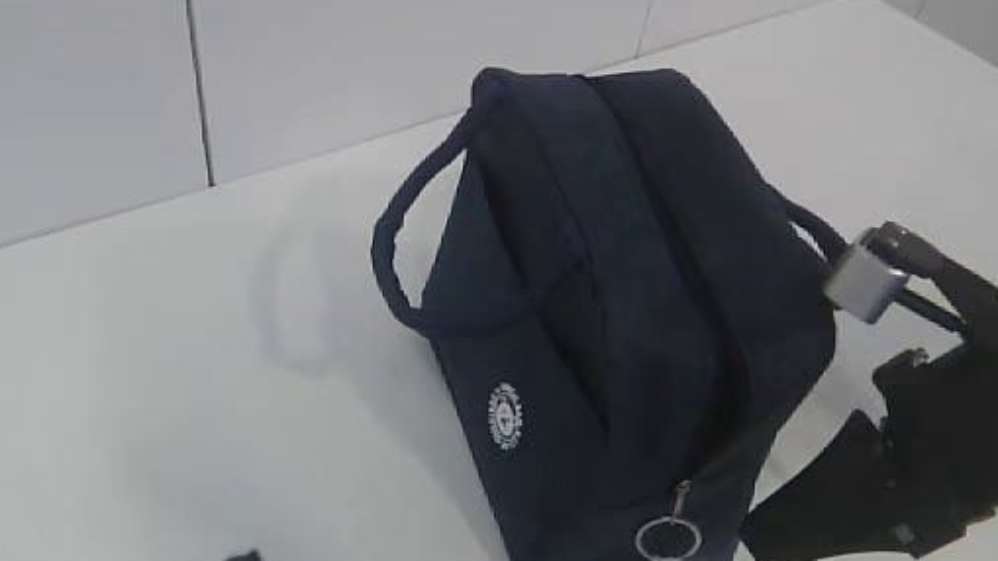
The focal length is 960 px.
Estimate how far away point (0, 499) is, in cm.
51.6
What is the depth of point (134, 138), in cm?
63.7
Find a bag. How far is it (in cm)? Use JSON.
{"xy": [626, 316], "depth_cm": 38.3}
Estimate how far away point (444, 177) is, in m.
0.730
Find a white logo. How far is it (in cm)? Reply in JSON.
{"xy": [502, 401], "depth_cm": 49.0}
